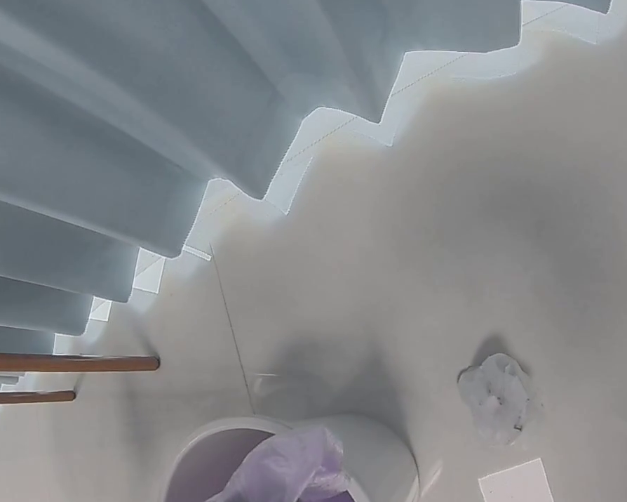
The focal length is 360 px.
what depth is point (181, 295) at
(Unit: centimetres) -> around 64.3 cm
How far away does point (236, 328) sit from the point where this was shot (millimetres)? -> around 569 mm
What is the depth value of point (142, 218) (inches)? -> around 21.2 in
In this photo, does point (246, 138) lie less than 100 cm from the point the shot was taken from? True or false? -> true
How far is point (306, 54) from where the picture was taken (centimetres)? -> around 44.0 cm
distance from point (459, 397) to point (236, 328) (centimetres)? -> around 34.8 cm
